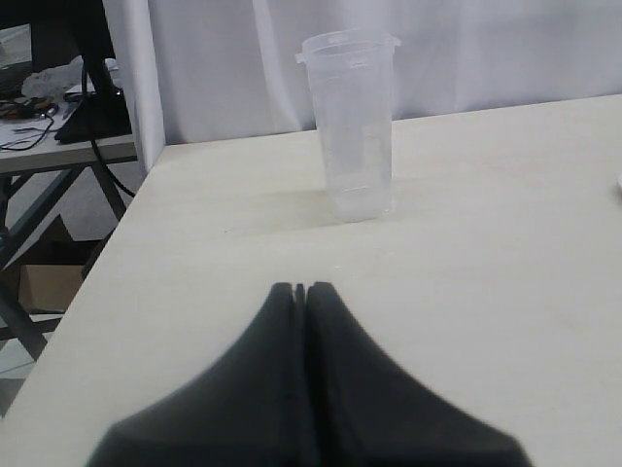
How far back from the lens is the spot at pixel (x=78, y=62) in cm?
It's about 101.2 cm away.
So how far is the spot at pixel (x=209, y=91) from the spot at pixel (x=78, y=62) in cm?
Estimated: 52.6 cm.
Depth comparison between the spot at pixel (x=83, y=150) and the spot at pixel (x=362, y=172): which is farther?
The spot at pixel (x=83, y=150) is the more distant one.
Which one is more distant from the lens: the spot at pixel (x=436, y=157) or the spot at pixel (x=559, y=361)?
I think the spot at pixel (x=436, y=157).
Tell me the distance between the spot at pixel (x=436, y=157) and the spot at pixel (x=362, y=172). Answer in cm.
roughly 15.9 cm
